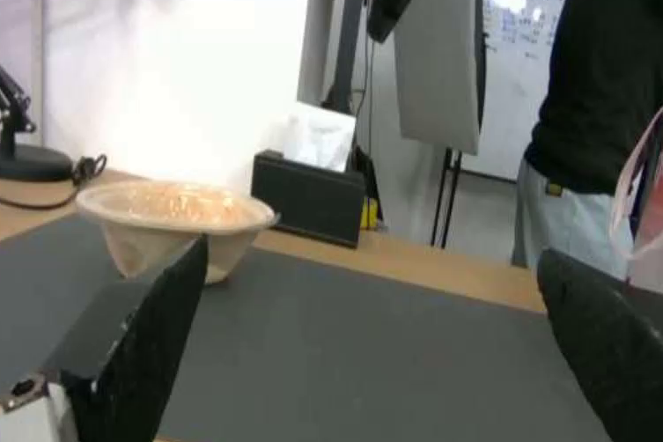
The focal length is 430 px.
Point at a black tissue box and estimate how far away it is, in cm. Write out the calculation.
Position in the image: (317, 201)
Opposite edges: (252, 184), (362, 212)
Span in the image = √((362 − 252)² + (212 − 184)²) = 114 px
Physical span ≈ 19.3 cm
Distance = focal length × physical span / span in the image = 430 × 19.3 / 114 = 72.8 cm
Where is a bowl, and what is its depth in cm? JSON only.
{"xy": [150, 218], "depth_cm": 39.8}
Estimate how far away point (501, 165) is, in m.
2.806
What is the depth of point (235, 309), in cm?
45.8
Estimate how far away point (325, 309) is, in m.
0.504
